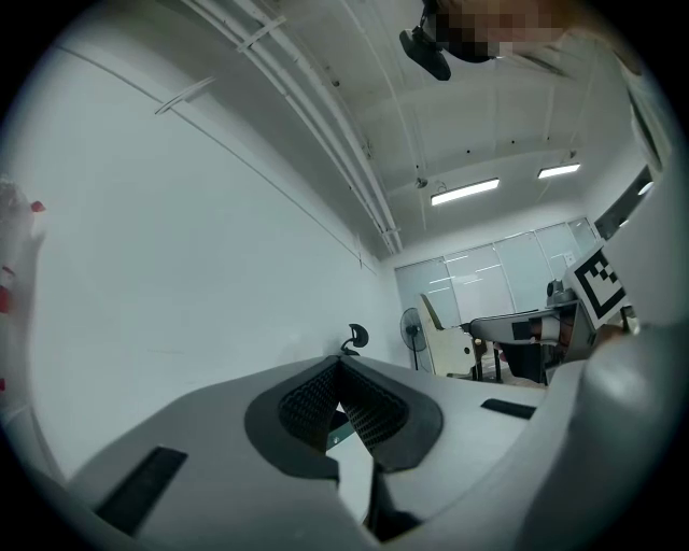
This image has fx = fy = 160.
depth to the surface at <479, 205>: 3.02 meters
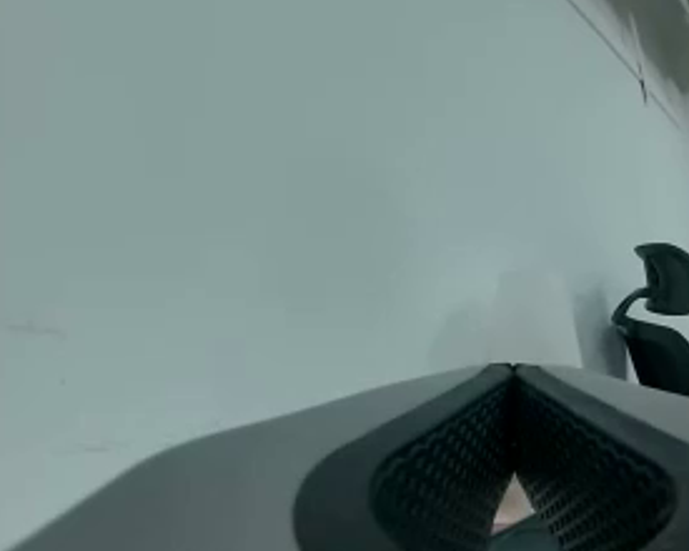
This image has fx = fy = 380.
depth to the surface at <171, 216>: 0.47 meters
